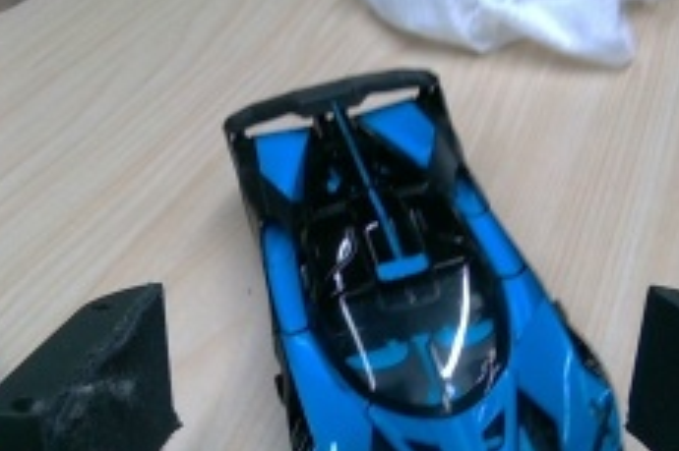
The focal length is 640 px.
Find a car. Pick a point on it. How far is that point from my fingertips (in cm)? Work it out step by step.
Where the fingertips would meet: at (399, 322), depth ≈ 11.4 cm
Car: at (444, 387), depth ≈ 13.5 cm
Forward = object depth - fingertip depth = 13.5 - 11.4 = 2.1 cm
Right of the fingertips ≈ 1.1 cm
Down from the fingertips ≈ 1.5 cm
Straight-line distance = √(forward² + right² + down²) = √(2.1² + 1.1² + 1.5²) = 2.8 cm
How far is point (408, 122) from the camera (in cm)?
19.1
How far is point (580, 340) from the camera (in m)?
0.14
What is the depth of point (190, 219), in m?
0.22
